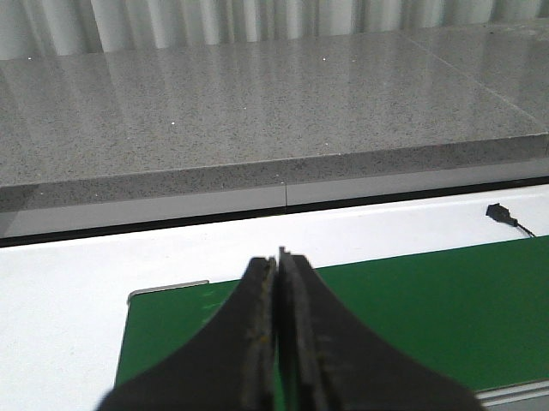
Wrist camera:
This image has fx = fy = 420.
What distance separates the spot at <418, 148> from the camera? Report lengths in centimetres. I'd say 58.7 cm.
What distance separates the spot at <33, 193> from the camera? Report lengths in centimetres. I'd say 55.8 cm.
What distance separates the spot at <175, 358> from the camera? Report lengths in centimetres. I'd say 6.8 cm.
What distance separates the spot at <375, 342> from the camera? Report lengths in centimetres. I'd say 7.4 cm.
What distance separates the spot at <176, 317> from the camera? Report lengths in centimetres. I'd say 38.9 cm.
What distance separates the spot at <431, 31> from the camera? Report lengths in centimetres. I'd say 109.2 cm.
